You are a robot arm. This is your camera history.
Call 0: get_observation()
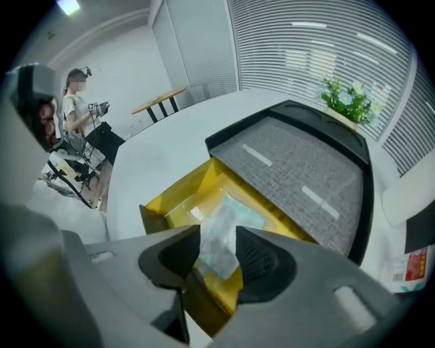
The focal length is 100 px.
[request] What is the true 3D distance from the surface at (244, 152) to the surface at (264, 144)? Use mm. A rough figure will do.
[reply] About 33 mm.
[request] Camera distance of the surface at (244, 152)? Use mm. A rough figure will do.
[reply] About 127 mm.
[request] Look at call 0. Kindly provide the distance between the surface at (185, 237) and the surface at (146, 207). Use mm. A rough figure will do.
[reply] About 79 mm.
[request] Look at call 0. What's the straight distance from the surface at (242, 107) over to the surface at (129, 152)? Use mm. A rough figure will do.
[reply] About 474 mm.
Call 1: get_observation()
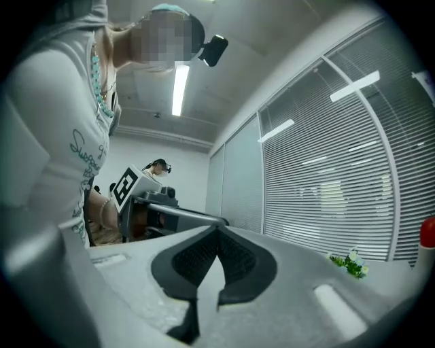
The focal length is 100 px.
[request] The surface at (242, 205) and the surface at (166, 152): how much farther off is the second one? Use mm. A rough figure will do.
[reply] About 1658 mm.
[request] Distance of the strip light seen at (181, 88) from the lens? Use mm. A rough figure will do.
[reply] About 1512 mm.
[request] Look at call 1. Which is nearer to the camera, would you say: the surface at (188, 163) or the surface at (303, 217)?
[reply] The surface at (303, 217).
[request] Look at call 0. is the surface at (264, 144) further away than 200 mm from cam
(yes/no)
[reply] No.
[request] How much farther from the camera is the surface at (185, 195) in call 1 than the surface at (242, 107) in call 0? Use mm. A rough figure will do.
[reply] 2644 mm.
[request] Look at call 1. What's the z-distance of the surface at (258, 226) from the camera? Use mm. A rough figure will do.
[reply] About 1086 mm.
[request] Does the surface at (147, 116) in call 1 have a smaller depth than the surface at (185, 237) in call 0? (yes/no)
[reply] No.
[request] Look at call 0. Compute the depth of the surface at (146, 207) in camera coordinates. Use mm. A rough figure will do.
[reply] About 119 mm.
